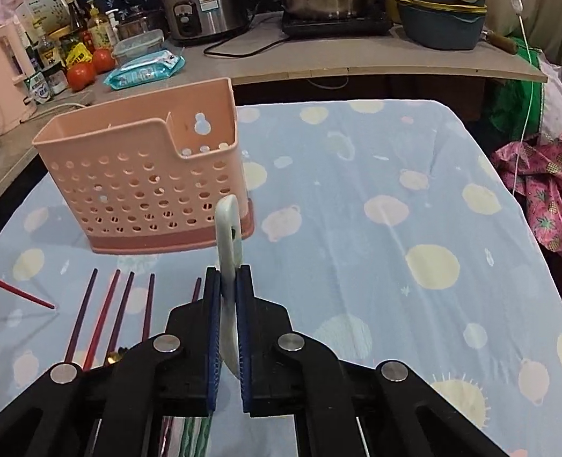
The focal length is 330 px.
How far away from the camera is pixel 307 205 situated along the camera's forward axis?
14.15 inches

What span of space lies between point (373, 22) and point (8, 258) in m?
0.878

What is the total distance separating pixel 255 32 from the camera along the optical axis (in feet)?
2.747

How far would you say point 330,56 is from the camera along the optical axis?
0.627 m

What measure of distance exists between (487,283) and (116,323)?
1.120 feet

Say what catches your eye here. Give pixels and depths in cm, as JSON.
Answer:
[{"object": "white ceramic spoon", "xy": [228, 242], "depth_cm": 12.3}, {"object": "blue tablecloth", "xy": [362, 168], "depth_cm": 39.5}, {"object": "perforated pink plastic utensil basket", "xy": [151, 178], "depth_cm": 26.9}]

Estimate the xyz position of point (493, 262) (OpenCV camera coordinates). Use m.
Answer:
(0.211, 0.038, 0.279)

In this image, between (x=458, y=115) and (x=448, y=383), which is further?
(x=458, y=115)

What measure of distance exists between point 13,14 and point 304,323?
128.8cm

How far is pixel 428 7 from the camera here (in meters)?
0.543

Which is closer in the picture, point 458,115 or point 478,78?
point 478,78

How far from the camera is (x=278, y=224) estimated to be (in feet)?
1.127

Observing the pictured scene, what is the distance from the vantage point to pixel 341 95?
65.7 centimetres

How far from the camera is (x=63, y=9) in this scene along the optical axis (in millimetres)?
868

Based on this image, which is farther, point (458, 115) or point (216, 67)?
point (458, 115)

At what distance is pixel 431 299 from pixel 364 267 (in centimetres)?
7.0

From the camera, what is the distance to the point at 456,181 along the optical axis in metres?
0.360

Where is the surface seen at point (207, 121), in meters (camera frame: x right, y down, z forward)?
(-0.068, -0.101, 0.298)
